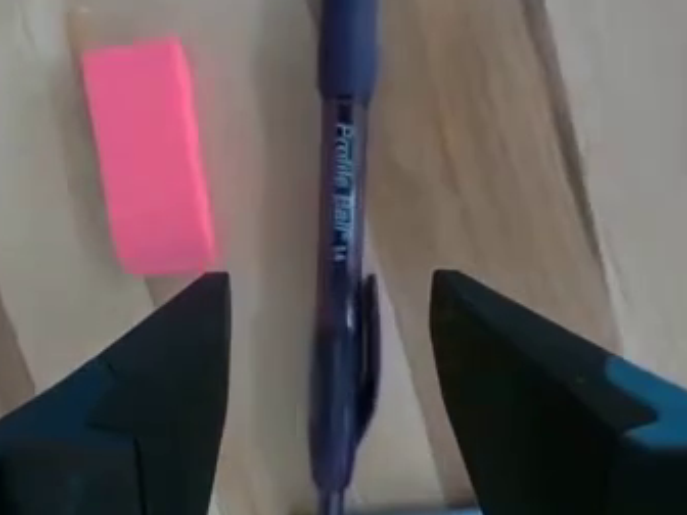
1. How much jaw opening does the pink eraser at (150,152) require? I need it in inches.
0.9 inches.
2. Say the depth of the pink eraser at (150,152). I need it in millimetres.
138 millimetres.
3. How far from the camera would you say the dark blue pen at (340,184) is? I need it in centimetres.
13.4 centimetres.
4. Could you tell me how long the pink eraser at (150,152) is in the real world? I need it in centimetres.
5.0 centimetres.
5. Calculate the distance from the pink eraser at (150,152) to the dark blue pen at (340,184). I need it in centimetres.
4.0 centimetres.
